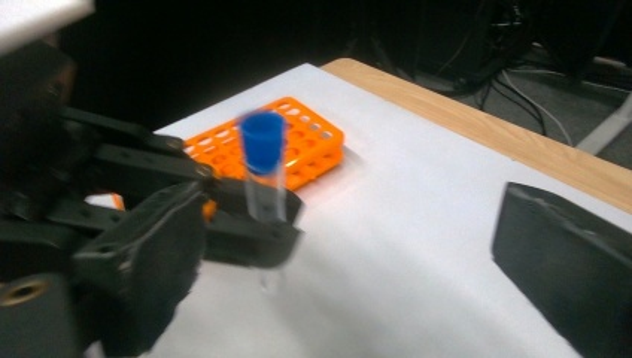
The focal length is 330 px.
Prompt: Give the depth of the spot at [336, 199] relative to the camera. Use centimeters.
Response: 36.4

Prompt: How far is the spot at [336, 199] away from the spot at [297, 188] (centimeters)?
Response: 4.9

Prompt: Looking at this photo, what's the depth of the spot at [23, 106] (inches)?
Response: 4.8

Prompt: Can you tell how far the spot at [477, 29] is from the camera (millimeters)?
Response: 1363

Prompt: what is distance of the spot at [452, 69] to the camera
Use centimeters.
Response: 151.1

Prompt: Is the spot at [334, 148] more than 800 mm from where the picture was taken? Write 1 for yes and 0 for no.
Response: 0

